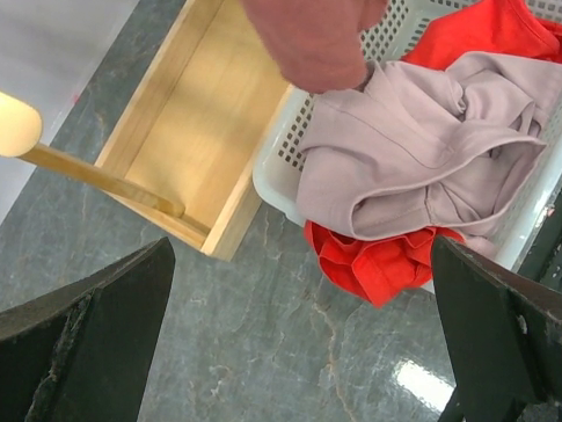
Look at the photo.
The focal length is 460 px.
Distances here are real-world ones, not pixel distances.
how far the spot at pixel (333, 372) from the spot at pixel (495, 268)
Close to 42.8 cm.
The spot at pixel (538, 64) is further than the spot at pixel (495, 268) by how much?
Close to 32.3 cm.
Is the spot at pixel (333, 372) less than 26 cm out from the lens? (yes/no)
no
